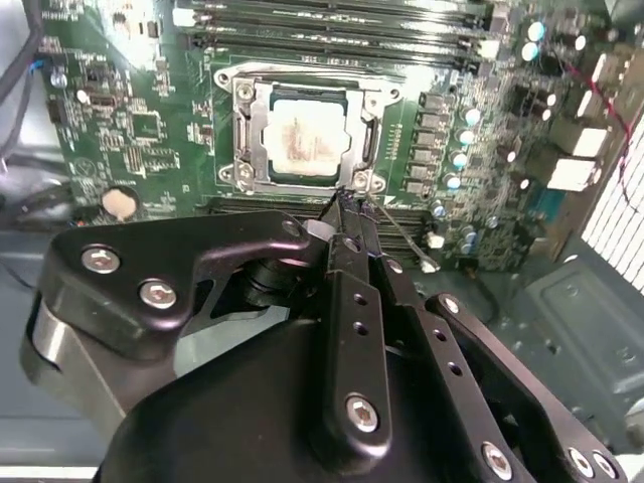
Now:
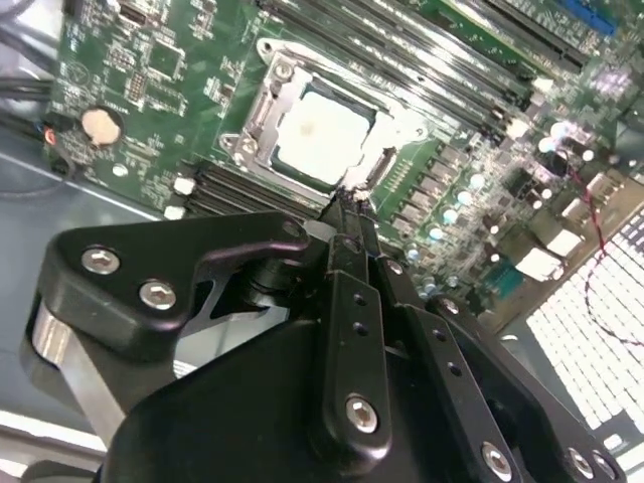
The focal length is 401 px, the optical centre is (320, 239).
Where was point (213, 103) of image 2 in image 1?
[200, 145]
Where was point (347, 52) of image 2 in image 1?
[295, 50]
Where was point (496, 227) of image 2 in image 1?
[513, 154]
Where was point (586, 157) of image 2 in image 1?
[578, 46]
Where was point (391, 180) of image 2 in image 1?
[388, 149]
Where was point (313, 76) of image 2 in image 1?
[274, 85]
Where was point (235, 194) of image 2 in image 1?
hidden
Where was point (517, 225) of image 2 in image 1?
[537, 143]
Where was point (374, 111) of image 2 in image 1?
[343, 92]
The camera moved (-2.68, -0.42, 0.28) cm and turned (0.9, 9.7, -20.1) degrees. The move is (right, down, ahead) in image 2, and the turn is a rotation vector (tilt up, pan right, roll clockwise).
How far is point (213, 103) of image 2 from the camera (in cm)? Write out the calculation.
Same point in image 1: (200, 145)
Lens distortion: small
Without the rotation = (200, 145) rotated by (-0.9, -9.7, 20.1) degrees = (166, 96)
Disparity in x = 166 - 213 = -47 px
Pixels from centre = 166 - 320 = -154 px
Depth = (focal length * move right - pixels from centre * move ahead) / disparity = (401 * (-2.68) - (-154) * 0.28) / (-47) = (-1074.68 - (-43.12)) / (-47) = -1031.56 / (-47) = 21.9 cm
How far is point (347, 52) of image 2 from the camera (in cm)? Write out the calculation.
Same point in image 1: (295, 50)
Lens distortion: small
Without the rotation = (295, 50) rotated by (-0.9, -9.7, 20.1) degrees = (294, 47)
Disparity in x = 294 - 347 = -53 px
Pixels from centre = 294 - 320 = -26 px
Depth = (focal length * move right - pixels from centre * move ahead) / disparity = (401 * (-2.68) - (-26) * 0.28) / (-53) = (-1074.68 - (-7.28)) / (-53) = -1067.4 / (-53) = 20.1 cm
